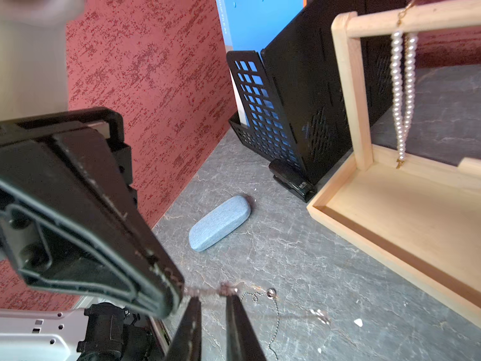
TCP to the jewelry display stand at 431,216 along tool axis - 0.19 m
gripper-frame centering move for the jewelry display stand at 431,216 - right by 0.31 m, then down by 0.08 m
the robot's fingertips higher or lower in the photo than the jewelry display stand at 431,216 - lower
